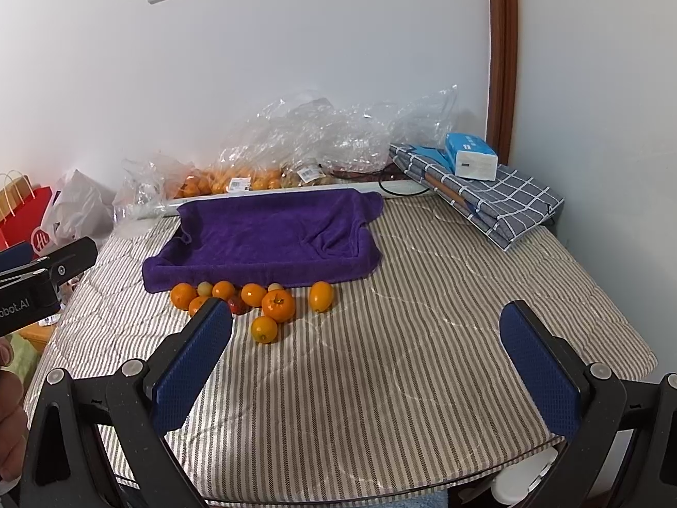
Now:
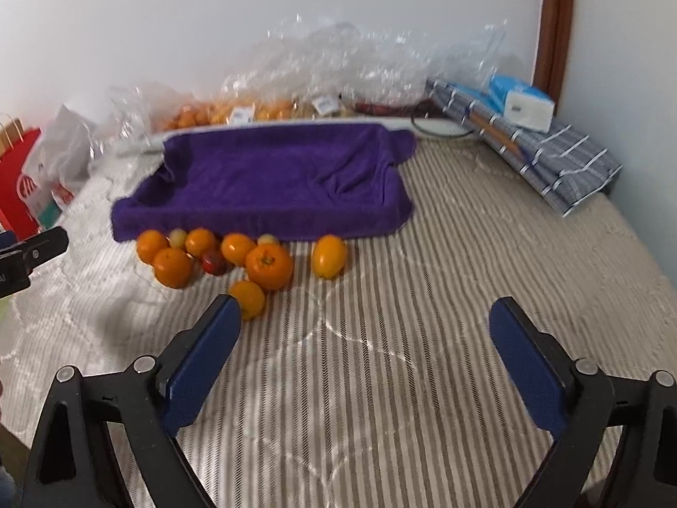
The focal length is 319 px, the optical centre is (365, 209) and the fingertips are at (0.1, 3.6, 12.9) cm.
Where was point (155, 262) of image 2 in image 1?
[190, 307]
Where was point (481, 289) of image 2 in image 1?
[433, 313]
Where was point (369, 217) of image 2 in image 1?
[348, 266]
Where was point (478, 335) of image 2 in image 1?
[431, 345]
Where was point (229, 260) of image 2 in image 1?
[247, 303]
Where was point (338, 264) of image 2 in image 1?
[328, 301]
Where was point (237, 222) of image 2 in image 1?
[250, 275]
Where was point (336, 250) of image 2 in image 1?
[326, 292]
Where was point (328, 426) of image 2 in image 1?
[329, 408]
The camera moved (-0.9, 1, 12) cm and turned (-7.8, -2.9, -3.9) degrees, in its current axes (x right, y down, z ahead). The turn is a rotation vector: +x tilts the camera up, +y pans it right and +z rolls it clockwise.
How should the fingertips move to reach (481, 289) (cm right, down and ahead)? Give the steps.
In image 1: (433, 313)
Lens distortion: too large to triangulate
Depth ≈ 28.0 cm
Right of the camera ≈ 10.9 cm
Down from the camera ≈ 7.5 cm
Offset = (right, down, depth) - fingertips = (10.9, 7.5, 28.0) - (0.1, 3.6, 12.9) = (10.8, 3.9, 15.1) cm
Is that point where the fingertips would close? no
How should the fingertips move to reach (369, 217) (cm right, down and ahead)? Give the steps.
In image 1: (348, 266)
Lens distortion: small
Corrected for the turn = (348, 266) rotated by (7.8, 2.9, 3.9) degrees = (362, 221)
Shift in x = 362 - 369 = -7 px, too small to triangulate
Depth ≈ 31.8 cm
Right of the camera = (x - centre x) · depth / focal length = (369 - 365) · 31.8 / 319 = 0.4 cm
Down from the camera = (y - centre y) · depth / focal length = (217 - 209) · 31.8 / 319 = 0.8 cm
Offset = (right, down, depth) - fingertips = (0.4, 0.8, 31.8) - (0.1, 3.6, 12.9) = (0.3, -2.8, 18.9) cm
Is that point where the fingertips would close? no
